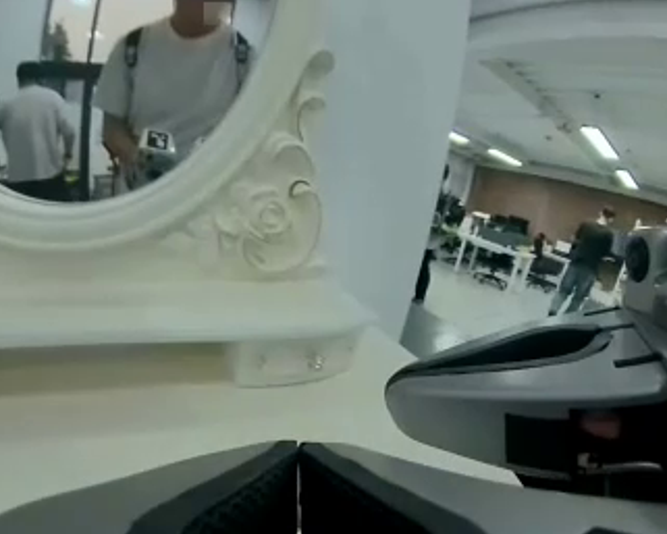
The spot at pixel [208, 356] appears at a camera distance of 38.9 cm.
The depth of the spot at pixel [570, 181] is 422.7 cm.
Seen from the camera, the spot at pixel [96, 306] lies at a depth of 28.6 cm.
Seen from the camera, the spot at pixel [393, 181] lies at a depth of 56.4 cm.
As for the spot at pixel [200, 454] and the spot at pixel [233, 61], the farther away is the spot at pixel [233, 61].
